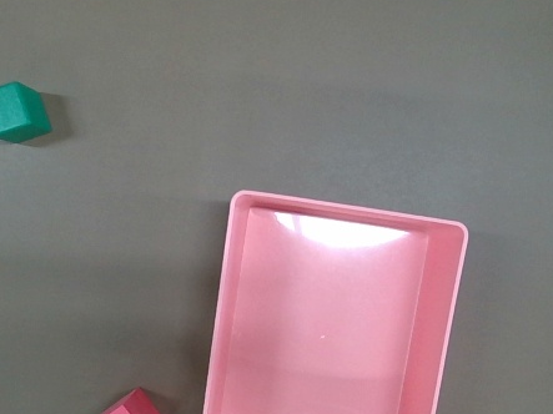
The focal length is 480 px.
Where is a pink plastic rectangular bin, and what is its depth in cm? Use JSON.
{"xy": [338, 292], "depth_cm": 58.4}
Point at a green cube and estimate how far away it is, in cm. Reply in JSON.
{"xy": [11, 107], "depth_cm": 52.6}
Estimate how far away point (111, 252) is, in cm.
58.8
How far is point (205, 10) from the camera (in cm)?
55.8
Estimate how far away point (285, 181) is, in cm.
57.6
